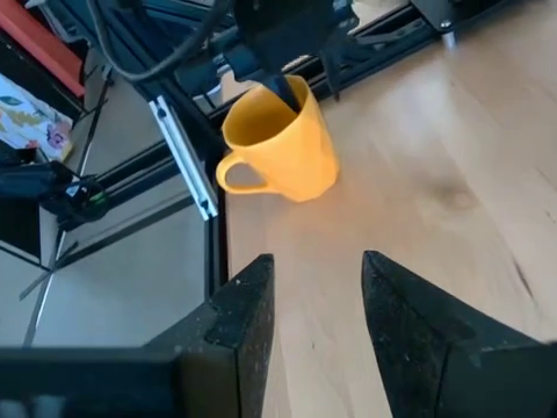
**Question:** Which of the point at (96,311) and the point at (137,27) is at the greater distance from the camera?
**Answer:** The point at (96,311).

**Question:** How far off is the point at (21,125) from whoever took this picture?
**Answer:** Approx. 2831 mm.

**Question:** Identify whichever of the point at (77,298) and the point at (545,135) lies farther from the camera.
**Answer:** The point at (77,298).

**Question:** Not the pixel distance, the real one: how far is the point at (77,298) from the point at (21,125)?
**Answer:** Approx. 1632 mm.

**Question:** Check whether the distance from the camera to the point at (382,390) exceeds 500 mm. Write 1 for yes and 0 for no.
**Answer:** 0

**Question:** Estimate the true distance between the point at (137,27) and the point at (382,390).
**Answer:** Approx. 401 mm.

**Question:** distance camera the point at (22,186)
**Answer:** Approx. 514 mm.

**Question:** Work out how far the point at (96,311) is from the point at (545,135).
**Answer:** Approx. 1981 mm.

